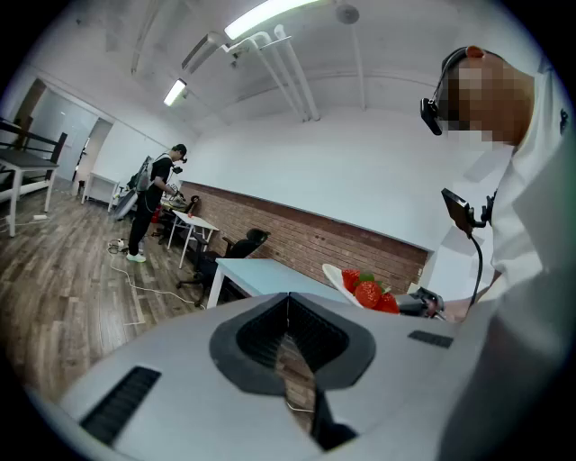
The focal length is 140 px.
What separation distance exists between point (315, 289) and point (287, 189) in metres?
1.12

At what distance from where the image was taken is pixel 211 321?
6.2 cm

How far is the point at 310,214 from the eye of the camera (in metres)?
1.55

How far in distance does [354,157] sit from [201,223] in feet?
7.58

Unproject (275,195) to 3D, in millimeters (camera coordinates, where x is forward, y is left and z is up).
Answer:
(1622, 155, 396)

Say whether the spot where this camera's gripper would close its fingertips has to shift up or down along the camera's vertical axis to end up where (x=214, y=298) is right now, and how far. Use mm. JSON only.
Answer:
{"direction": "down", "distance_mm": 498}

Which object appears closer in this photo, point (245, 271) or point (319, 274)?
point (245, 271)

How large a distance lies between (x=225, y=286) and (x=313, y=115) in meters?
2.64

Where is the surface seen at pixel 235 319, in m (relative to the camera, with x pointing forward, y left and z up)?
(0.068, 0.031, -0.053)

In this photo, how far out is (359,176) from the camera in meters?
1.26

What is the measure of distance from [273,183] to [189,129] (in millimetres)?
3492

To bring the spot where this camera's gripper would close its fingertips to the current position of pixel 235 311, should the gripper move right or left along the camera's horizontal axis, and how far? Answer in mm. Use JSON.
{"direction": "left", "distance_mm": 43}

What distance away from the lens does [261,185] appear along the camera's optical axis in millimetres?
1742

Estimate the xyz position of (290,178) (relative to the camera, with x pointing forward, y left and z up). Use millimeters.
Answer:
(1588, -20, 601)

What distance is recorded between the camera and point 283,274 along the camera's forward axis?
3.915 feet

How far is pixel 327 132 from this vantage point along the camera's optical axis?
151.3 centimetres

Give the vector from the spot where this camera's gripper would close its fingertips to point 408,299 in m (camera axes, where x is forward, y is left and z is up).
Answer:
(0.070, -0.206, -0.074)

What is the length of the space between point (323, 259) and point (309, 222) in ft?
1.45

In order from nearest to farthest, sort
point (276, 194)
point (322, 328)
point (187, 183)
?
1. point (322, 328)
2. point (276, 194)
3. point (187, 183)

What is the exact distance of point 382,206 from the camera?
112.6 cm

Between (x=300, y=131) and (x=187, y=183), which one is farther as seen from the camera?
(x=187, y=183)

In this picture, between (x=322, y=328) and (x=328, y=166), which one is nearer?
(x=322, y=328)

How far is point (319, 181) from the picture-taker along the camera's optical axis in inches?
56.53

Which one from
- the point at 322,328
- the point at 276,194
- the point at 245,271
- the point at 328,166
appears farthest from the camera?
the point at 276,194

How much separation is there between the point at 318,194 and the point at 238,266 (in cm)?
104.0

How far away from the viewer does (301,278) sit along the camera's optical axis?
49.37 inches

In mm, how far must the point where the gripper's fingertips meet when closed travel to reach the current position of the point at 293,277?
1169
